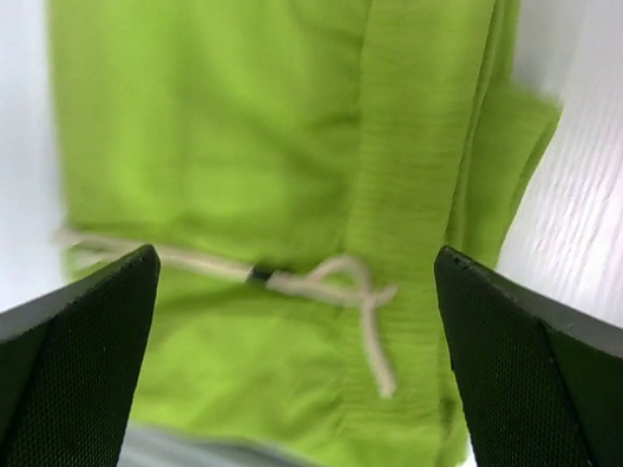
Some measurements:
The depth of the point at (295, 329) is 266 mm.
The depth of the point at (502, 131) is 223 mm.
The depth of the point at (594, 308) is 244 mm.
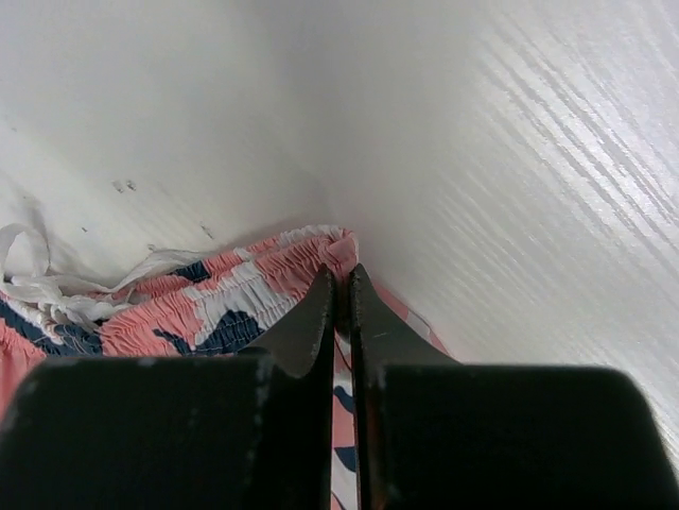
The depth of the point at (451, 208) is 163 mm.
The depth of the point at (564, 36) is 134 mm.
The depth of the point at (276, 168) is 172 mm.
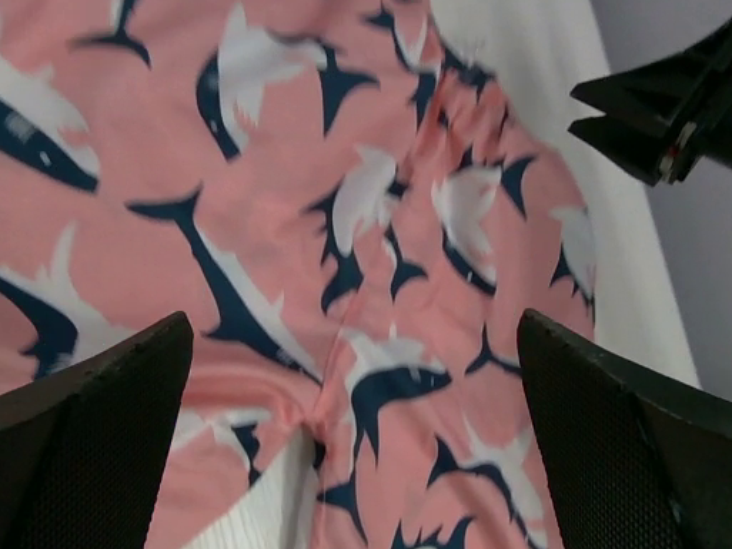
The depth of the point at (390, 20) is 425 mm.
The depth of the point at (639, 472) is 86 mm.
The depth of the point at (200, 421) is 299 mm.
